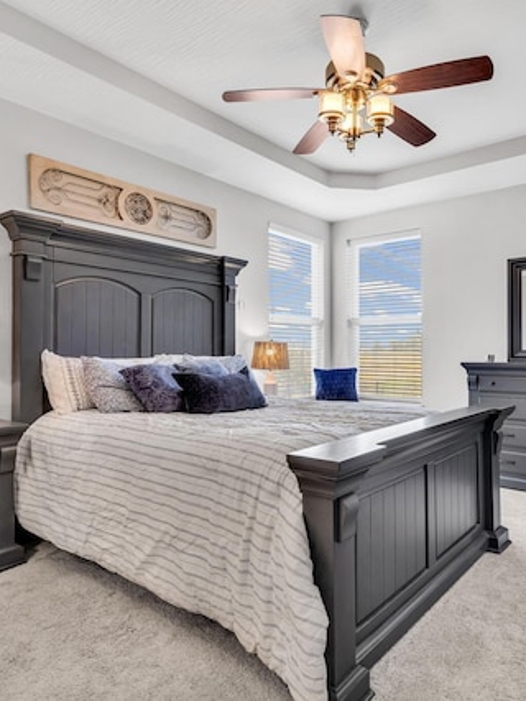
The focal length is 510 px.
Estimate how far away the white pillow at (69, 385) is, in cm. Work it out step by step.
Opposite edges: (65, 356), (65, 413)
Actual size ≈ 32.8 cm
Apparent size = 413 - 356 = 57 px
Distance = focal length · actual size / apparent size = 510 · 32.8 / 57 = 293.5 cm
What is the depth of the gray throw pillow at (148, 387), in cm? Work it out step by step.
Opposite edges: (120, 370), (182, 409)
Actual size ≈ 42.3 cm
Apparent size = √((182 - 120)² + (409 - 370)²) = 73 px
Distance = focal length · actual size / apparent size = 510 · 42.3 / 73 = 295.5 cm
